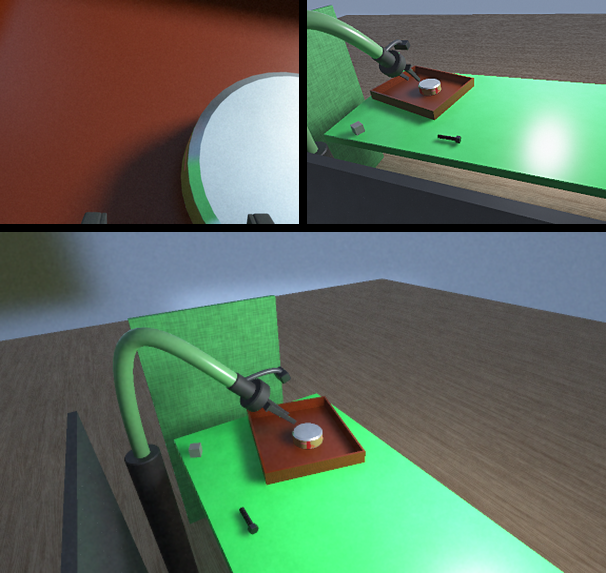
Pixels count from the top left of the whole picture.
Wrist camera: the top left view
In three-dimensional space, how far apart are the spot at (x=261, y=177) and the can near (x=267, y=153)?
I get 0.010 m.
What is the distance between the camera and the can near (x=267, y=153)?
Estimated at 0.149 m.
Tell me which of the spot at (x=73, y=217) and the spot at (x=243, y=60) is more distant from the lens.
The spot at (x=243, y=60), it's more distant.
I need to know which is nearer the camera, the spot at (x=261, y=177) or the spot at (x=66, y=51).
That would be the spot at (x=261, y=177).
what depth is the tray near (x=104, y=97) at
0.194 m.
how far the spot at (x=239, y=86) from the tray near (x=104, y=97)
About 0.069 m apart.
